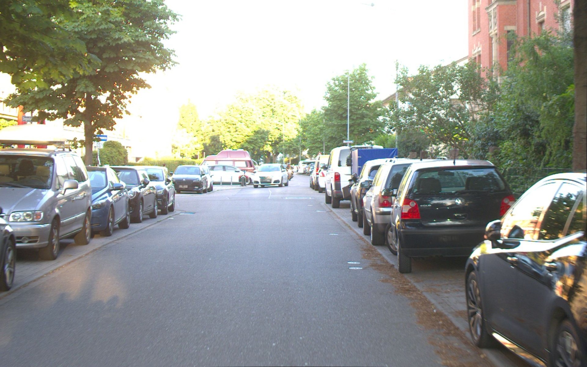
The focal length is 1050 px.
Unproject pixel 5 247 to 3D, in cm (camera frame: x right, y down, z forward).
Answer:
(-326, 76, 1190)

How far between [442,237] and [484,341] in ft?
16.4

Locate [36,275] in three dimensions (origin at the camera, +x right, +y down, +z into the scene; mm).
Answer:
(-3441, 1278, 14139)

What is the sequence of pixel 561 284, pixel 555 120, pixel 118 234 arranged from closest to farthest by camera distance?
1. pixel 561 284
2. pixel 555 120
3. pixel 118 234

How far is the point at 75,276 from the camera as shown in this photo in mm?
14145

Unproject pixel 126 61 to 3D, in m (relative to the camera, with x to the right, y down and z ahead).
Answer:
(-4.70, -3.36, 29.80)

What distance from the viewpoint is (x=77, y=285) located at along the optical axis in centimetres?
1311

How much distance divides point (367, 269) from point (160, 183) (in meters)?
14.7

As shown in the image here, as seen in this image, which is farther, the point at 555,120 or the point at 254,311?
the point at 555,120

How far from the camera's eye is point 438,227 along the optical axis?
13362mm

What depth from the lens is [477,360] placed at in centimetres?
821

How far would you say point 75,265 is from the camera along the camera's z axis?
1556 centimetres

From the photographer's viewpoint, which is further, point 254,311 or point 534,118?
point 534,118

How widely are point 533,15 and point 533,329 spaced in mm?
41343

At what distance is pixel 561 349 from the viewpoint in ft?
19.9

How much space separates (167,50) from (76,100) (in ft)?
10.2

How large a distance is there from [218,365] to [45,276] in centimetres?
676

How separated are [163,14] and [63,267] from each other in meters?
17.5

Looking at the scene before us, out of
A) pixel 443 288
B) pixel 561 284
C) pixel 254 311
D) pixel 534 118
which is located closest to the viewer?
pixel 561 284

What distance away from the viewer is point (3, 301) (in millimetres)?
11761

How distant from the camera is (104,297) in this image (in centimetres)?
1184

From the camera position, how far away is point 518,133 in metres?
23.7

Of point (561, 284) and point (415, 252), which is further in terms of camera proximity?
point (415, 252)
